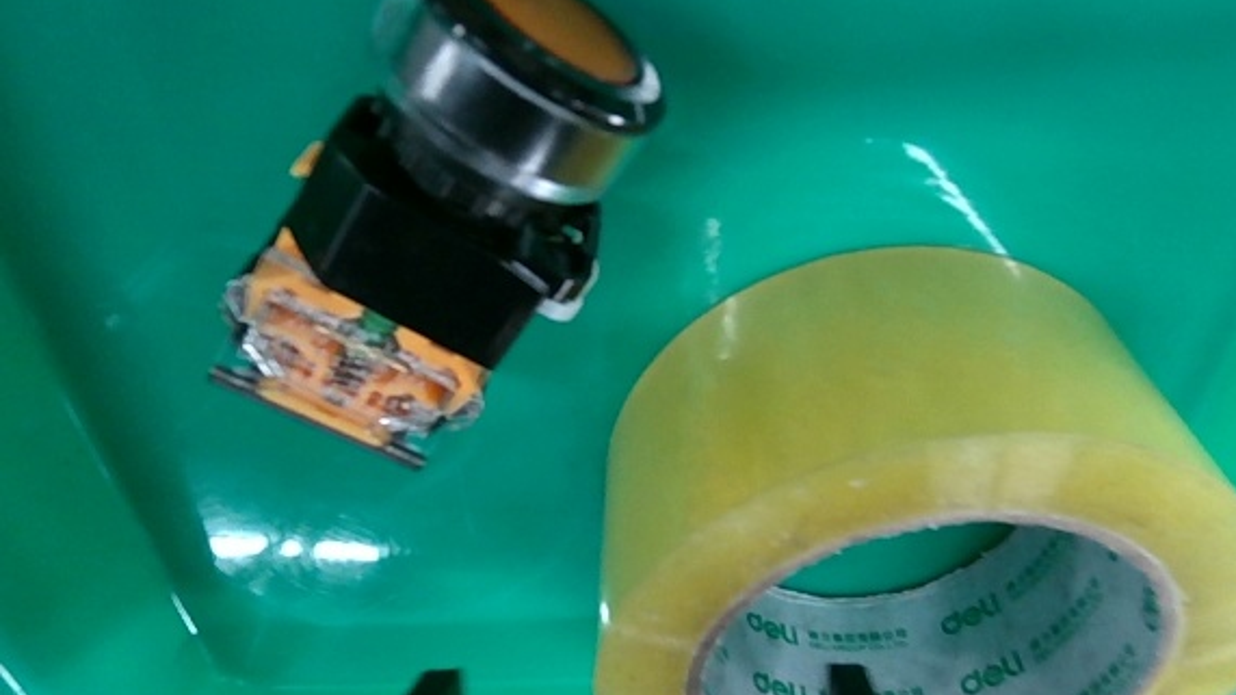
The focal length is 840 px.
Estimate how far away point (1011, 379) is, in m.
0.116
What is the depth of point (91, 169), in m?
0.124
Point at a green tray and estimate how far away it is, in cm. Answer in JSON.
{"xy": [1105, 70], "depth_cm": 12.4}
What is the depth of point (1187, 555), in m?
0.122
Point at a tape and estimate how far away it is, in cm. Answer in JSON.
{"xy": [901, 462], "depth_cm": 10.8}
